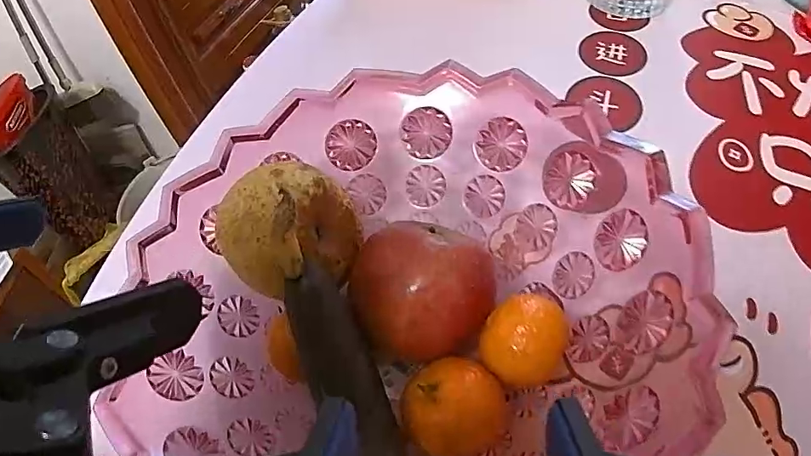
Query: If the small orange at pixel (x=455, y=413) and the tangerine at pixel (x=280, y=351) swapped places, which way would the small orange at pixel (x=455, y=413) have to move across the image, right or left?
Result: left
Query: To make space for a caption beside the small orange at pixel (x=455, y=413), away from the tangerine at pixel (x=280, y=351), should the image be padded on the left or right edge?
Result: right
